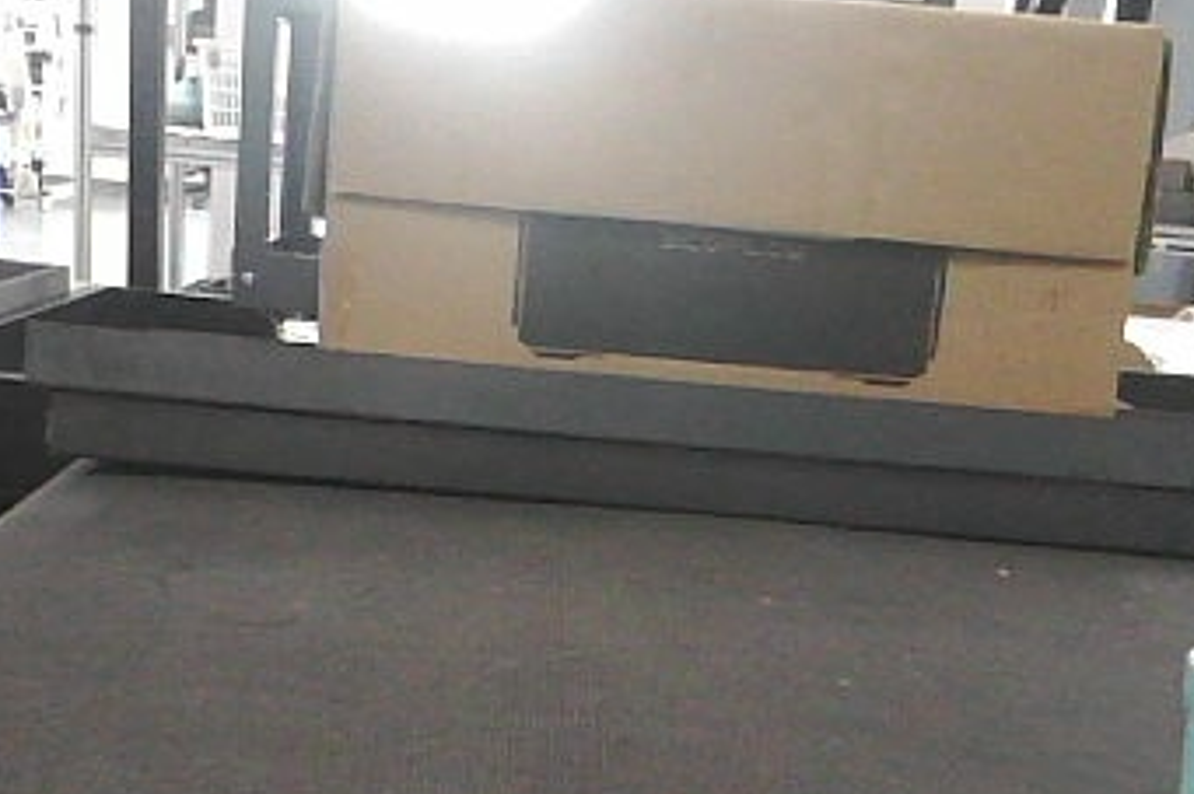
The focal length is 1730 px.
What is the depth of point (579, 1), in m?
1.007
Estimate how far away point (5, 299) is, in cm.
207.3
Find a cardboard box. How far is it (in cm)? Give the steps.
Pixel: (712, 145)
Opposite edges: (329, 152), (1145, 221)
Apparent size = √((1145 − 329)² + (221 − 152)²) = 819 px
Physical size ≈ 48.0 cm
Depth = focal length × physical size / apparent size = 1730 × 48.0 / 819 = 101.4 cm
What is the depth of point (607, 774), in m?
0.636
